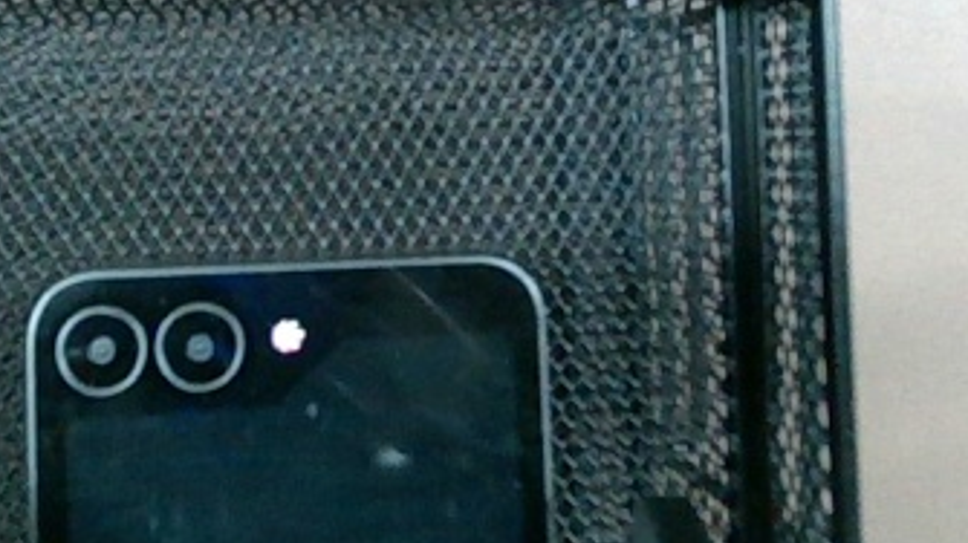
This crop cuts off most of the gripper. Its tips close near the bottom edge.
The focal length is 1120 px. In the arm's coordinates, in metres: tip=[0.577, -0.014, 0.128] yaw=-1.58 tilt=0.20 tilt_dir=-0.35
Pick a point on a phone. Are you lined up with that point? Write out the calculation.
Phone: pixel (293, 472)
Going straight down, the gripper lands at: (312, 521)
Error right in the picture ≈ -0.003 m
Error up in the picture ≈ 0.010 m
Picture right, in the arm's axes = (cos(yaw), sin(yaw)) = (cos(-1.58), sin(-1.58)) = (-0.009, -1.000)
Picture up, in the arm's axes = (-sin(yaw), cos(yaw)) = (1.000, -0.009)
Move = error right × picture right + error up × picture up = -0.003 × (-0.009, -1.000) + 0.010 × (1.000, -0.009) = (0.010, 0.003) m
New position = tip + move = (0.577, -0.014) + (0.010, 0.003) = (0.587, -0.011) m
Length of the move = √(0.010² + 0.003²) = 0.010 m
Lined up (within 0.02 m)? 0.010 < 0.02, so yes
